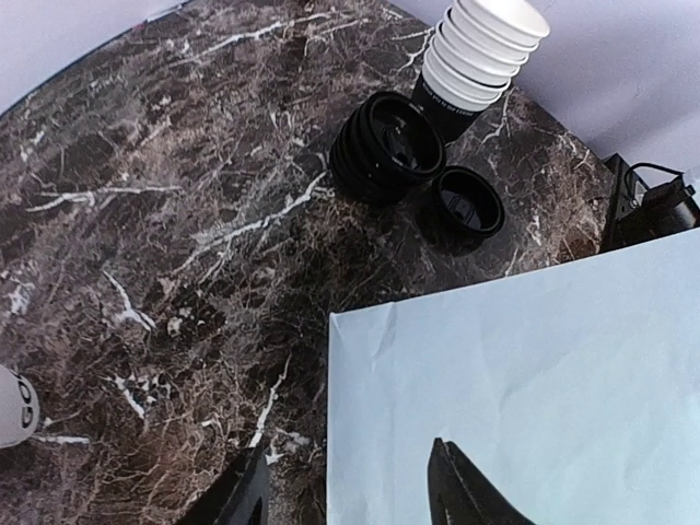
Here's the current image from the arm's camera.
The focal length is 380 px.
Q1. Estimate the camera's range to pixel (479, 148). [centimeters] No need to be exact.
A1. 45

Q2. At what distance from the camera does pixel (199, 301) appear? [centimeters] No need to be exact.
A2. 30

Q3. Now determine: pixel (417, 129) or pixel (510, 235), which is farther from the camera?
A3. pixel (510, 235)

